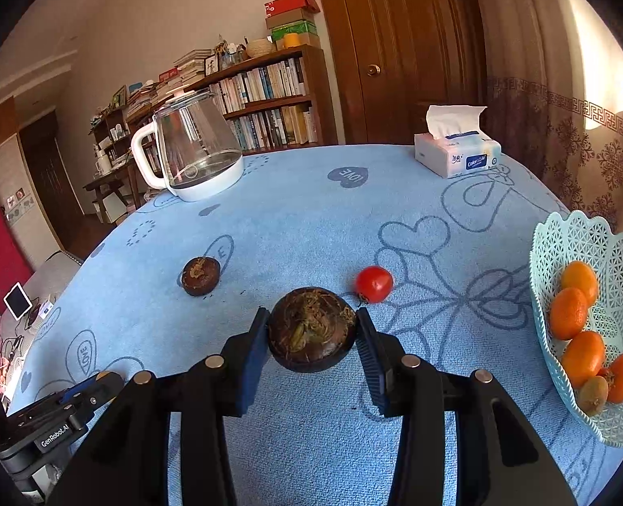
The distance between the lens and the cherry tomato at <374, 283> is 17.4 cm.
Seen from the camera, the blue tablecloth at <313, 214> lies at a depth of 29.1 cm.
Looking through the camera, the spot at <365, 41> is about 90.5 cm away.
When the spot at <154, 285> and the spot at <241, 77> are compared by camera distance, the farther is the spot at <241, 77>.
